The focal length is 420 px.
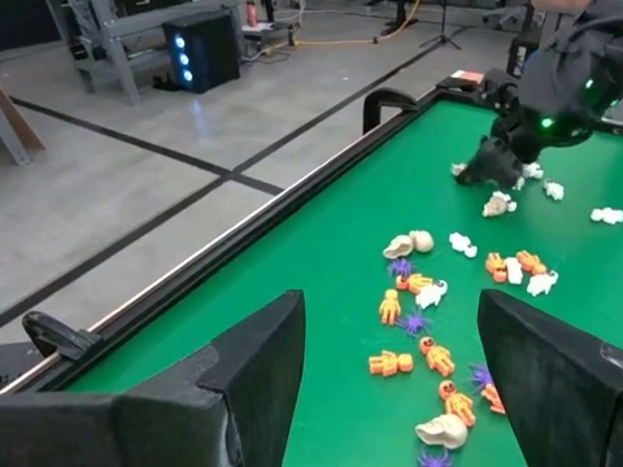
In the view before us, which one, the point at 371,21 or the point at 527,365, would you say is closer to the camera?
the point at 527,365

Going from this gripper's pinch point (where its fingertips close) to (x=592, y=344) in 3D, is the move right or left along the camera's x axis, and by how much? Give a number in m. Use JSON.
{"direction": "right", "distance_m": 0.028}

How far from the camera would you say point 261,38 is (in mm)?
3704

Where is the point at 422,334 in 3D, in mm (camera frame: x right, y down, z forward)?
(103, 93, 379)

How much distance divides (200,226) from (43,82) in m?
2.708

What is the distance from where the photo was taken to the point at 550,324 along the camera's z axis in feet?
0.257

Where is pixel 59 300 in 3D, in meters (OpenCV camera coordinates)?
(-0.892, 0.239, 1.581)

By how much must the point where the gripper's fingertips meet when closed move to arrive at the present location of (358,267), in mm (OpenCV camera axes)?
(32, 18, 352)

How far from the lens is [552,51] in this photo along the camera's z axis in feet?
1.272

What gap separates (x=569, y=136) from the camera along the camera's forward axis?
406 millimetres

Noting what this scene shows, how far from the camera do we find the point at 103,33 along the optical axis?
2918 millimetres

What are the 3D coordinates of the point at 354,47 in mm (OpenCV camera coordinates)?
(385, -1621, 3636)

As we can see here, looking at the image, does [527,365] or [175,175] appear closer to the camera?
[527,365]

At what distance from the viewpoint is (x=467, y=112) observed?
0.717 meters

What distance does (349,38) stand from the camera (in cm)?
384.7

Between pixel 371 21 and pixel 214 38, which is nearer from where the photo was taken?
pixel 214 38

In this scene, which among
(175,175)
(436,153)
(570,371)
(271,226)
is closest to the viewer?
(570,371)

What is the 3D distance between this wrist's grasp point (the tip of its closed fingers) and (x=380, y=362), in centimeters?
26.9

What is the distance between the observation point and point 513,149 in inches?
18.65

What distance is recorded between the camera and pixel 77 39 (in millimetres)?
3316

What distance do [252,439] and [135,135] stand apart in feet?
9.400

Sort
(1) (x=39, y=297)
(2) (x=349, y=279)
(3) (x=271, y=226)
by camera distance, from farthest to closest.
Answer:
(1) (x=39, y=297) > (3) (x=271, y=226) > (2) (x=349, y=279)

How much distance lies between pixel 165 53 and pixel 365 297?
11.212ft

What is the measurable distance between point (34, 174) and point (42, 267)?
0.879 metres

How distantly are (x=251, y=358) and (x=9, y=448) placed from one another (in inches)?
1.39

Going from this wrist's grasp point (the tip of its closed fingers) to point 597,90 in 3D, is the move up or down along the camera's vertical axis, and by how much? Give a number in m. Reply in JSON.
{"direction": "up", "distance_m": 0.156}

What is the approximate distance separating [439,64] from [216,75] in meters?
1.702
